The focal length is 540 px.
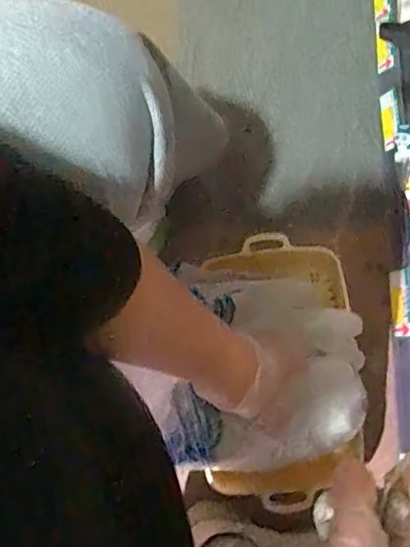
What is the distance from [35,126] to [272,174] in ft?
1.77

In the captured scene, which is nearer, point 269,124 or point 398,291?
point 398,291

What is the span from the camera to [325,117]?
2.647ft

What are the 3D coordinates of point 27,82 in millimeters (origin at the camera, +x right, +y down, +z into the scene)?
(-104, -113, 316)

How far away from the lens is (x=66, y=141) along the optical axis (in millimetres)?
333

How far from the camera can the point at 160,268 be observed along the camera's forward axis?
0.44 meters

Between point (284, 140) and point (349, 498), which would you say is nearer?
point (349, 498)

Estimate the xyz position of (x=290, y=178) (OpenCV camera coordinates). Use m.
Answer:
(0.133, -0.149, 0.813)

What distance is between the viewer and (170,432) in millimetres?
586

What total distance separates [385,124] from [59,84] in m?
0.55

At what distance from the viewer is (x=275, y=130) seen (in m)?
0.83

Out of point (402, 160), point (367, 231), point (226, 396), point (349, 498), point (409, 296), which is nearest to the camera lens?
point (349, 498)

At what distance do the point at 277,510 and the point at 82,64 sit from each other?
0.55 meters

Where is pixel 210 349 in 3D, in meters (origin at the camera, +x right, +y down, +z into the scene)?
(0.006, 0.062, 0.472)

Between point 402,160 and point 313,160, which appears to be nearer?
point 402,160

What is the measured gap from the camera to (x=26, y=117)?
32.2 cm

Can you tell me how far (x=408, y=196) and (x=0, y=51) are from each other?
45.4 centimetres

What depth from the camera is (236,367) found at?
47.6 centimetres

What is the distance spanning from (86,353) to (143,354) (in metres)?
0.13

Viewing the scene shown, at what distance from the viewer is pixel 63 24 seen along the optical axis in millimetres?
332

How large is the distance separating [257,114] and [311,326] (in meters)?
0.36

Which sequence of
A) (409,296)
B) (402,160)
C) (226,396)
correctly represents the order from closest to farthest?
1. (226,396)
2. (402,160)
3. (409,296)

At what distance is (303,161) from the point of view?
2.662ft
